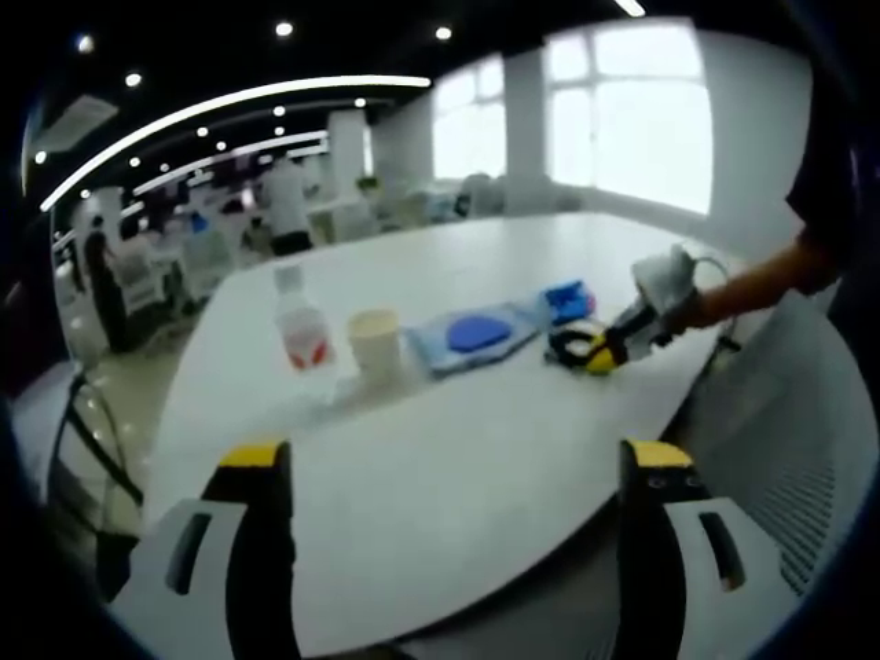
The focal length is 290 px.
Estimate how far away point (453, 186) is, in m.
4.143
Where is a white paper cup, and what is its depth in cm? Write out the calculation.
Pixel: (374, 329)
Edges: (372, 310), (376, 385)
Apparent size = √((376 − 372)² + (385 − 310)²) = 75 px
Real size ≈ 9.7 cm
Distance = focal length × real size / apparent size = 290 × 9.7 / 75 = 37.5 cm
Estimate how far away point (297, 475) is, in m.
0.237
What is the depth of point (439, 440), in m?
0.285
